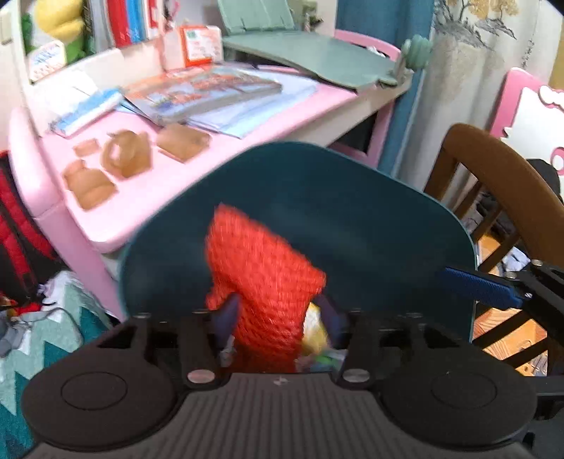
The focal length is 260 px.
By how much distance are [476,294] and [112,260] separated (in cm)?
25.3

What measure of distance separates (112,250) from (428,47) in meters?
0.609

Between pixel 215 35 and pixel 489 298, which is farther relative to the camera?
pixel 215 35

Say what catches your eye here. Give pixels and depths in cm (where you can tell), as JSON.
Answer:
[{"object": "teal trash bin", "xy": [353, 219], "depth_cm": 27.2}, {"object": "red mesh bag", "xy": [264, 282]}]

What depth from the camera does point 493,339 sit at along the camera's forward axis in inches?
9.35

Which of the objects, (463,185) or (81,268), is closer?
(81,268)

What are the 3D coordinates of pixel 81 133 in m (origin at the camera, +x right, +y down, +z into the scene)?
(-0.272, -0.140, 0.271)

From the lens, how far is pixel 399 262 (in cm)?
25.6

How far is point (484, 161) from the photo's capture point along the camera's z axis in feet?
0.934

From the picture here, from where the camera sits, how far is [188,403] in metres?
0.049

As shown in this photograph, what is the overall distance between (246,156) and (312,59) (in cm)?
36.5

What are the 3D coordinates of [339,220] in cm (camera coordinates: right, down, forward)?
(6.6, -1.5, 28.1)

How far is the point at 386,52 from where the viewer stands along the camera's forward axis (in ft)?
2.521

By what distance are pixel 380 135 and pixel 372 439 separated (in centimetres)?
121.0

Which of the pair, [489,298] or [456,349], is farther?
[489,298]

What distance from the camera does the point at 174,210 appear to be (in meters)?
0.179

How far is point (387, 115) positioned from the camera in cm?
97.1

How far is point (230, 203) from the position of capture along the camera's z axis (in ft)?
0.766
